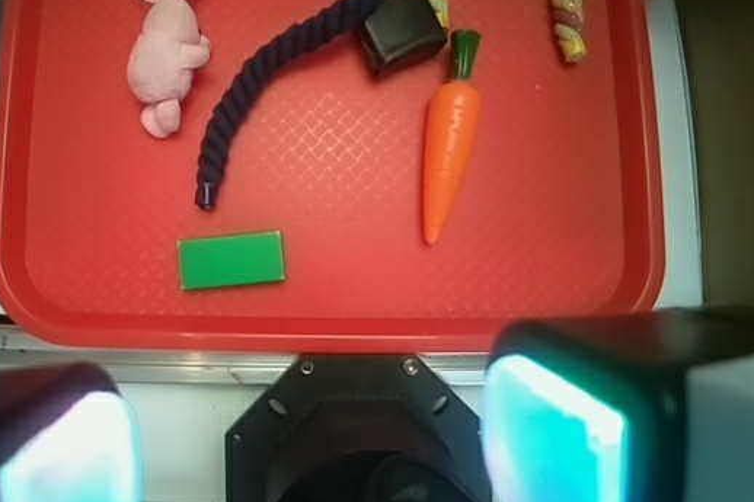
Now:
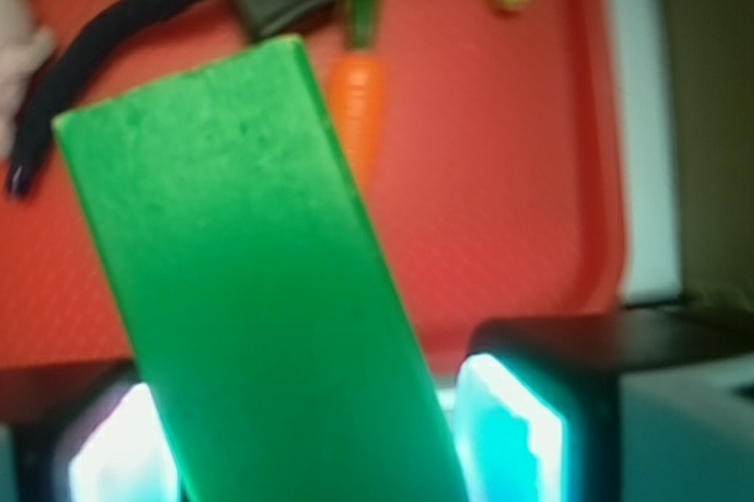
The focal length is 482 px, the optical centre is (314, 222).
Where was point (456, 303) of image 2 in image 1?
[519, 294]
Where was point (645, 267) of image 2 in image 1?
[674, 284]
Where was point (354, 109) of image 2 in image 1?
[452, 124]
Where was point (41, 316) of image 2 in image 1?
[166, 276]
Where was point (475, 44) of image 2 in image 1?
[542, 85]
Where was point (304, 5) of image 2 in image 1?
[415, 42]
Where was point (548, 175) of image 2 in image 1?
[597, 195]
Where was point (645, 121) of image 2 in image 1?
[675, 159]
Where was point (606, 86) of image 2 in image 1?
[646, 126]
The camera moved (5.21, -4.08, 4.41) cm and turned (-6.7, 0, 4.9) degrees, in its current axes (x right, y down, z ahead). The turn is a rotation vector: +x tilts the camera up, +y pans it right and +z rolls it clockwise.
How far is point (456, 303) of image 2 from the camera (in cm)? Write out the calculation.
Same point in image 1: (519, 294)
Lens distortion: small
With the camera's turn undone = (519, 294) rotated by (6.7, 0, -4.9) degrees = (520, 220)
Shift in y = 220 − 303 = -83 px
Pixels from centre = 220 − 222 = -2 px
Depth = (focal length × move down − pixels from centre × move ahead) / shift = (482 × (-4.08) − (-2) × 4.41) / (-83) = (-1966.56 − (-8.82)) / (-83) = -1957.74 / (-83) = 23.6 cm
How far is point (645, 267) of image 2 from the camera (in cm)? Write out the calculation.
Same point in image 1: (674, 284)
Lens distortion: too large to triangulate
Depth by eye ≈ 24.7 cm
